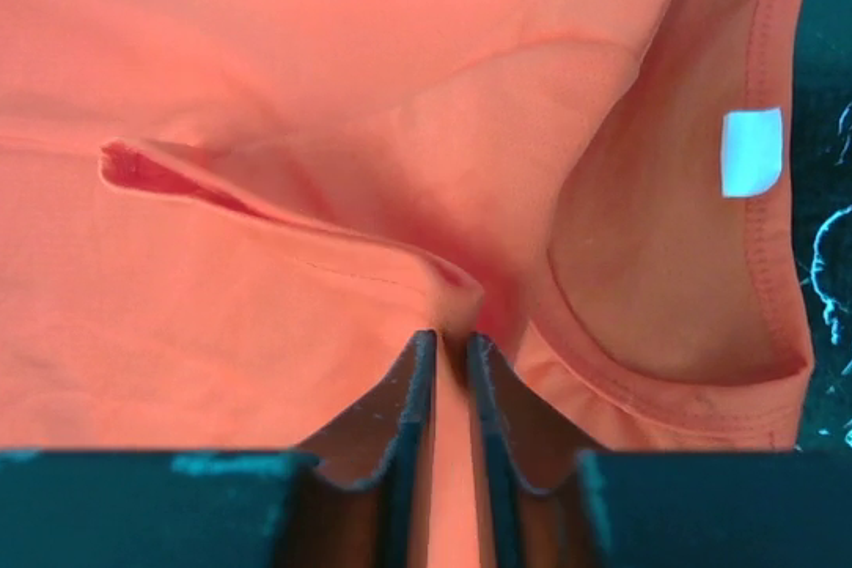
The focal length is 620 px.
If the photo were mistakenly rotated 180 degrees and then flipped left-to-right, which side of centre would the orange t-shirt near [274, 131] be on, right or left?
left
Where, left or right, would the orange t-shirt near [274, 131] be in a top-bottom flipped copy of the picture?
left
